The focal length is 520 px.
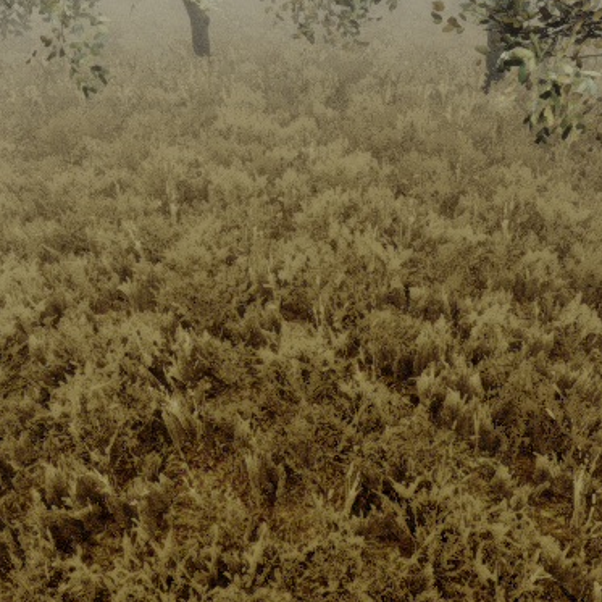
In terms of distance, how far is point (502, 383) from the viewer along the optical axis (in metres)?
3.61

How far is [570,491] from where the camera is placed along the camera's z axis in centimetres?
314

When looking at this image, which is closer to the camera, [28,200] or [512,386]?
[512,386]

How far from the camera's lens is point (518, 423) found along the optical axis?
3.28m

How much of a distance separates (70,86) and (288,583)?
9.40m

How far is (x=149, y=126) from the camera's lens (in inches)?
350

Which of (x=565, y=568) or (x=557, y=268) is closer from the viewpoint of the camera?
(x=565, y=568)

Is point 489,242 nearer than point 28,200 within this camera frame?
Yes

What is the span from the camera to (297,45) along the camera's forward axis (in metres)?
12.9

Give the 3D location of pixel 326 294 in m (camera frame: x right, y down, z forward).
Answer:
(0.22, -0.05, 4.07)

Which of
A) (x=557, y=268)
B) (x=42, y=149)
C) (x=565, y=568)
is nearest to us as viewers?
(x=565, y=568)

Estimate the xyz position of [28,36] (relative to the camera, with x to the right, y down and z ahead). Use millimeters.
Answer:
(-7151, -7020, 14574)

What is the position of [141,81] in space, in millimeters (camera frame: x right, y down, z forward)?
(-2822, -3945, 9670)

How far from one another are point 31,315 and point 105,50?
9919 millimetres

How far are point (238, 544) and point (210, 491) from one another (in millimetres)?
478

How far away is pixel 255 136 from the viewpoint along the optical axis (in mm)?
8218

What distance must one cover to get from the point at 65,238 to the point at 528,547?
5204 millimetres

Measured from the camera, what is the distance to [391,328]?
3938mm

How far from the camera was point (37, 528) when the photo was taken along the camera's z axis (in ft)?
9.77

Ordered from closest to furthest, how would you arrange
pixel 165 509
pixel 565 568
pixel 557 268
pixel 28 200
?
pixel 565 568, pixel 165 509, pixel 557 268, pixel 28 200

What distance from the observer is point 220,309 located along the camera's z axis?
14.3 feet

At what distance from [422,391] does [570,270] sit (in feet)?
6.98

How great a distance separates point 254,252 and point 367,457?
2.61 meters
